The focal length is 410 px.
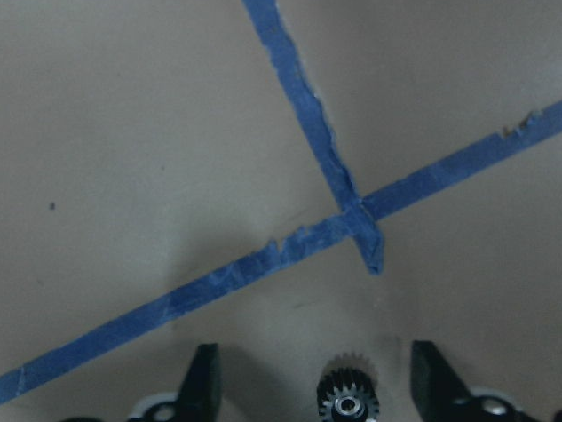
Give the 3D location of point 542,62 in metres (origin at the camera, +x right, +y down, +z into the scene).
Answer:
(0.086, -0.049, 0.136)

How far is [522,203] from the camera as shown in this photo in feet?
0.472

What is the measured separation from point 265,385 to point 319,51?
0.397ft

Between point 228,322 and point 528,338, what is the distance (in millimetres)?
112

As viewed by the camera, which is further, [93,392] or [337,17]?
[93,392]

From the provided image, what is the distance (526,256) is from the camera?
0.147 metres

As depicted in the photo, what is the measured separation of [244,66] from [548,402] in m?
0.169

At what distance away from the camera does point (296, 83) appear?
0.136 metres

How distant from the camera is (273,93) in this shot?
0.137 meters

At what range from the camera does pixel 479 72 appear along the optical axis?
136mm

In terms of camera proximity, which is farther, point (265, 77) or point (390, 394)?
point (390, 394)

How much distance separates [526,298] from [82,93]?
0.562 feet

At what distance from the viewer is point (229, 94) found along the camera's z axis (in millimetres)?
137

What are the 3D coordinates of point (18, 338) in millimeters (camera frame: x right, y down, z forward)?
(-97, 47, 151)

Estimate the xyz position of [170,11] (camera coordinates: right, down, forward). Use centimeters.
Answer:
(-3.5, -6.4, 13.2)

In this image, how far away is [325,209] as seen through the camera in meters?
0.144

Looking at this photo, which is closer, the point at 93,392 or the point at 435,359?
the point at 435,359

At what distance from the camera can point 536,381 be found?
0.156 metres

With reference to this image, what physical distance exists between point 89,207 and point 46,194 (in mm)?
15

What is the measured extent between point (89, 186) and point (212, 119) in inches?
1.91

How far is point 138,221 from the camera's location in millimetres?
144
